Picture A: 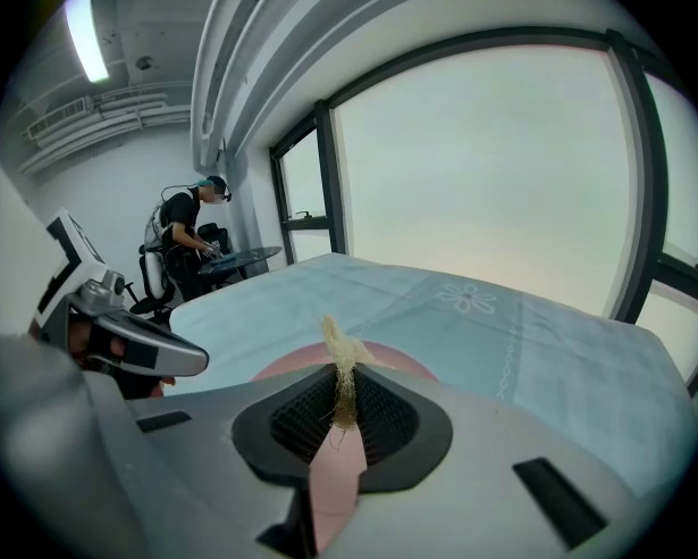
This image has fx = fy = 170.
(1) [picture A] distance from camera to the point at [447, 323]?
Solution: 314 millimetres
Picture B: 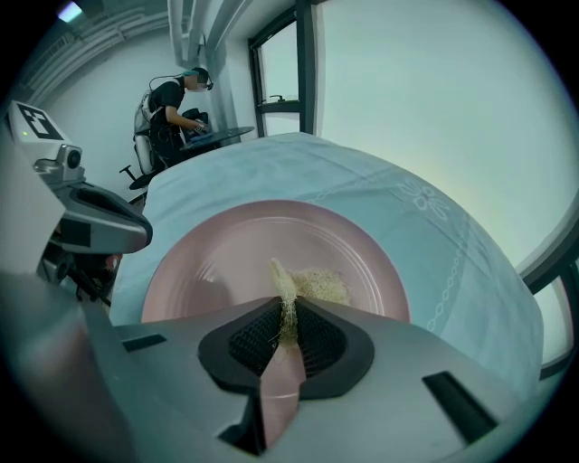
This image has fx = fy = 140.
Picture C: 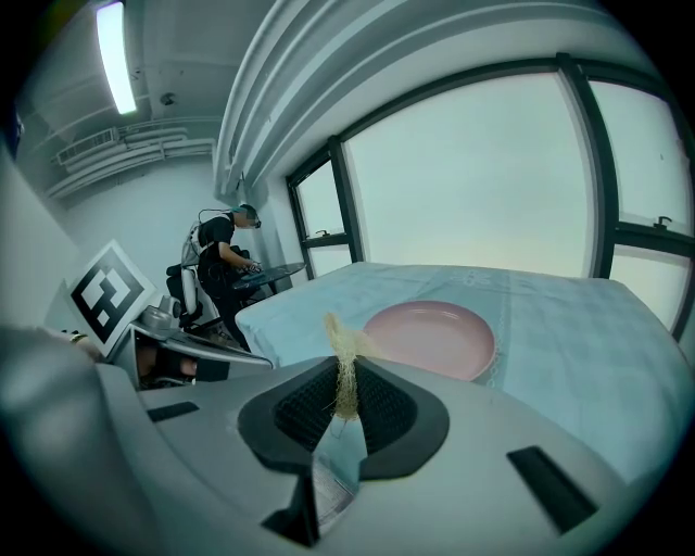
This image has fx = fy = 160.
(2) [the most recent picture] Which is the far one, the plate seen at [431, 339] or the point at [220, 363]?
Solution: the plate seen at [431, 339]
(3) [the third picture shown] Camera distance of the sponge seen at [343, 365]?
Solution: 101 millimetres
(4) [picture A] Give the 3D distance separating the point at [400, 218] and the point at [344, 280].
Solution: 591 millimetres
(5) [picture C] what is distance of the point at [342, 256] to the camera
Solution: 1666 millimetres
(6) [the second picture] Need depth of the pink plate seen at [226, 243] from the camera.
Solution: 175 millimetres
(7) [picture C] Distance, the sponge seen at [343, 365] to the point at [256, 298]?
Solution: 2728 millimetres
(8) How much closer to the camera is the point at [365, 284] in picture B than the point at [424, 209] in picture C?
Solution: 846 millimetres
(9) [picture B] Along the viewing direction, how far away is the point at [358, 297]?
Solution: 127 millimetres
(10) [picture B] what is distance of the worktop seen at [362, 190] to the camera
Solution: 262 millimetres
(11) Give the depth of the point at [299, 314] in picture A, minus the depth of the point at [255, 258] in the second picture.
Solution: 230 millimetres
